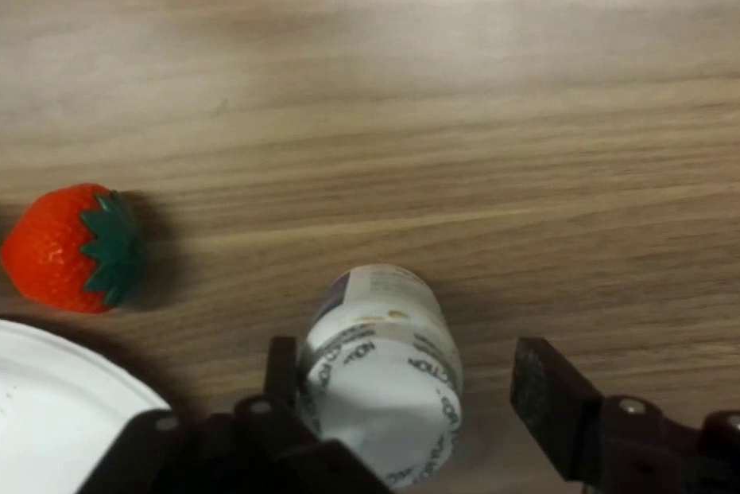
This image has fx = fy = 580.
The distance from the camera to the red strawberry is 0.187 metres.
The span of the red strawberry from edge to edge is 0.046 metres.
